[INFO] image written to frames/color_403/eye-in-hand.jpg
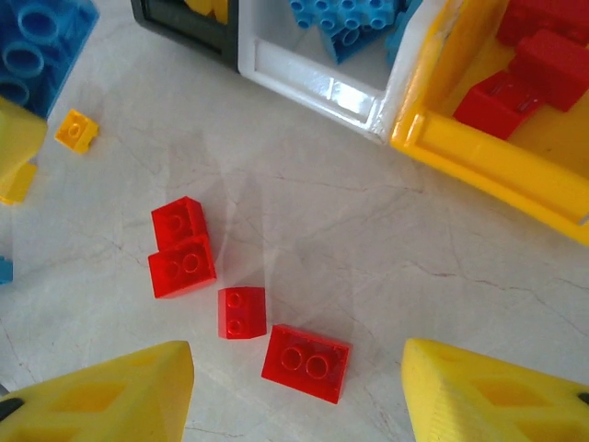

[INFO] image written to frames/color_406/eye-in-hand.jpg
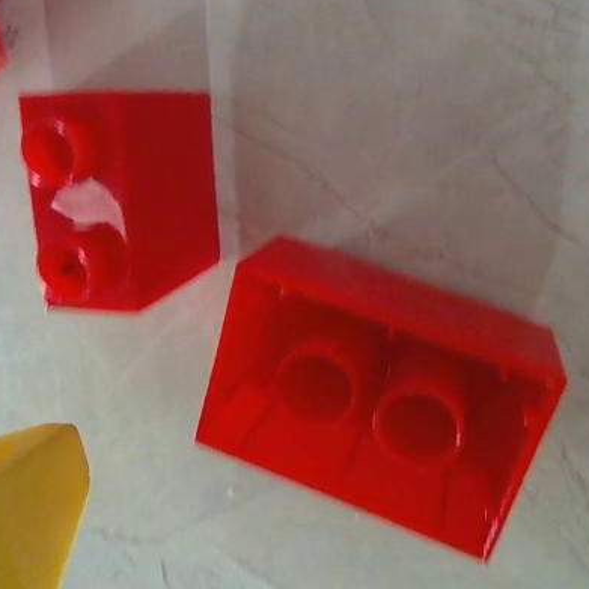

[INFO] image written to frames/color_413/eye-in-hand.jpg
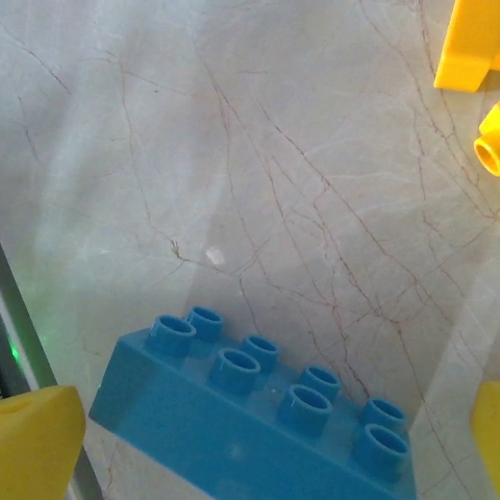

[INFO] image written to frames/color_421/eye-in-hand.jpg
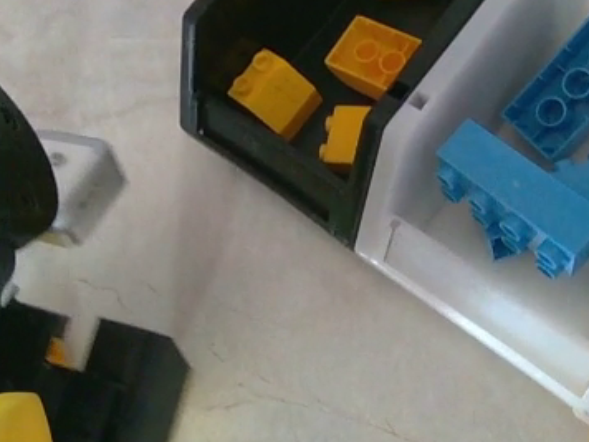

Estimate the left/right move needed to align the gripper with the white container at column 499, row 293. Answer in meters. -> 0.069 meters to the right
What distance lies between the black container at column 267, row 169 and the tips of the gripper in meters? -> about 0.222 meters
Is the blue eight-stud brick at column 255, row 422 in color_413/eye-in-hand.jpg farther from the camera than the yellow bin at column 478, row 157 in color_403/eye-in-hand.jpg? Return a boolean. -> false
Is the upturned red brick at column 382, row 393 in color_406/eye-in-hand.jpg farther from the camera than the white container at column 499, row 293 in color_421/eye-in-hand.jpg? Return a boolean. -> false
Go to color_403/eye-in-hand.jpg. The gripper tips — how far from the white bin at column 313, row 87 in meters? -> about 0.180 meters
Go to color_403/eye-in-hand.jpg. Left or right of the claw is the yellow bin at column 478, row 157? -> right
